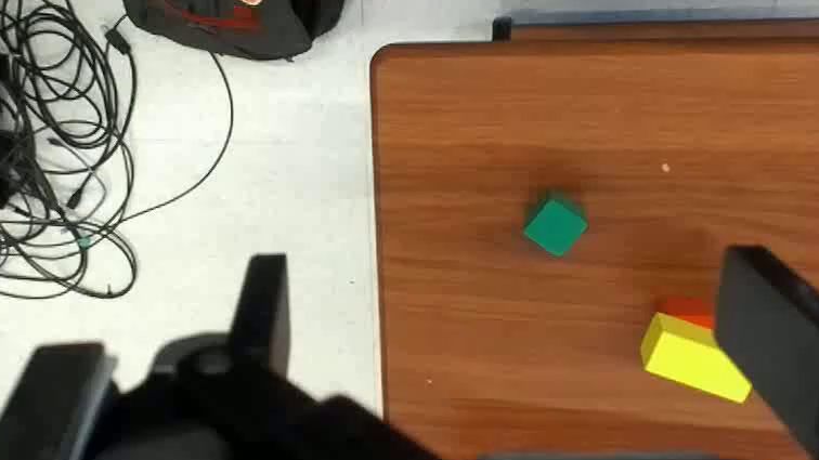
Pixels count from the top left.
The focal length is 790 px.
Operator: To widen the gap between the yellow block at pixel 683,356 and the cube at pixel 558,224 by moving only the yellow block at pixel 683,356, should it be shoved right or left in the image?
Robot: Right
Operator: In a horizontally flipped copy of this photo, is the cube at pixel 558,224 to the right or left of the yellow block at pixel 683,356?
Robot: Right
